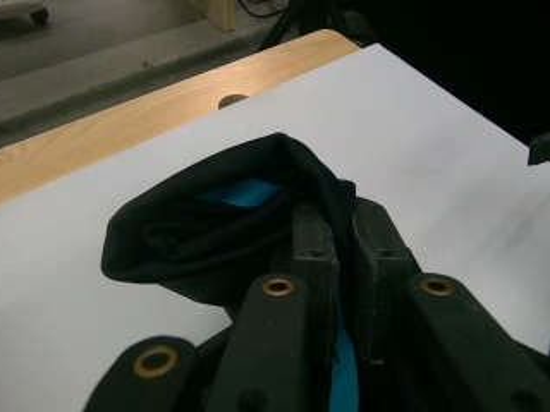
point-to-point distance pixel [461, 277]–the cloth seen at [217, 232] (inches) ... 11.9
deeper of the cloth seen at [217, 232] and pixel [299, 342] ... cloth seen at [217, 232]
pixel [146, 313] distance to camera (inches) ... 12.2
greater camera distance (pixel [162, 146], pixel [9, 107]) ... pixel [9, 107]
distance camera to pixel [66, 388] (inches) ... 10.8
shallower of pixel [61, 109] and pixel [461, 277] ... pixel [461, 277]
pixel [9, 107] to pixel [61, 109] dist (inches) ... 6.4
